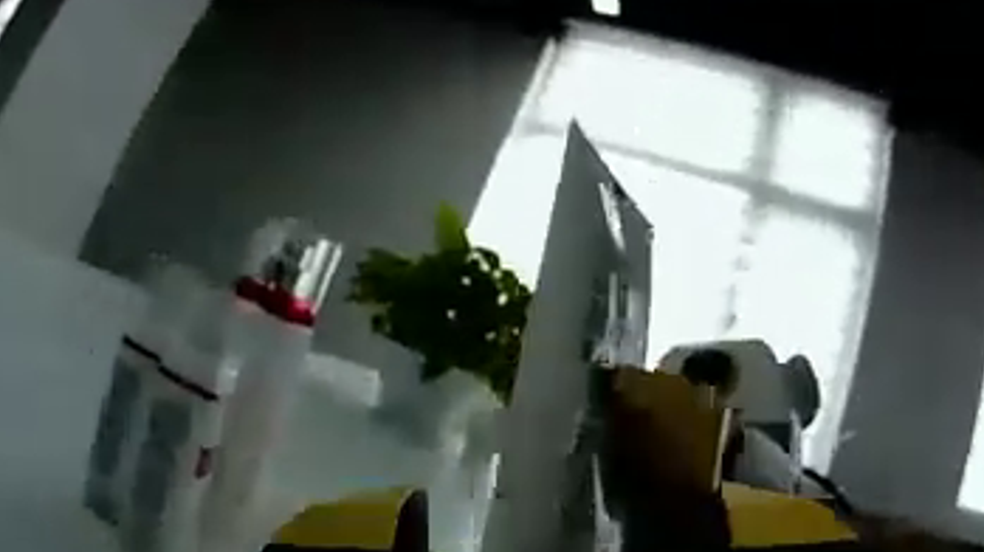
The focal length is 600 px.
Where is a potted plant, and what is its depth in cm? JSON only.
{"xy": [452, 302], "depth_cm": 97.0}
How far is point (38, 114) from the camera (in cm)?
180.5
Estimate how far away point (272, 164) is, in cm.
290.6
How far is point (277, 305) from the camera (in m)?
0.279
